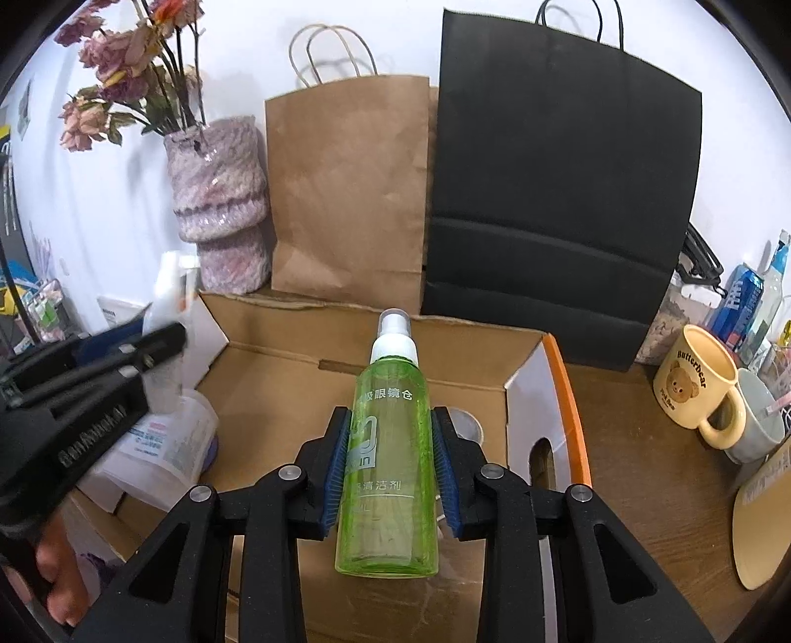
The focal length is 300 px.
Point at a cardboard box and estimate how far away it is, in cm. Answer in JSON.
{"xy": [292, 360], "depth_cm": 28.0}
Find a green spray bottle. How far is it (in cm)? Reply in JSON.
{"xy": [388, 523], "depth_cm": 7.2}
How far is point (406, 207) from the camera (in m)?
0.28
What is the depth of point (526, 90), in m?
0.16
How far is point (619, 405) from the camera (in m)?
0.23
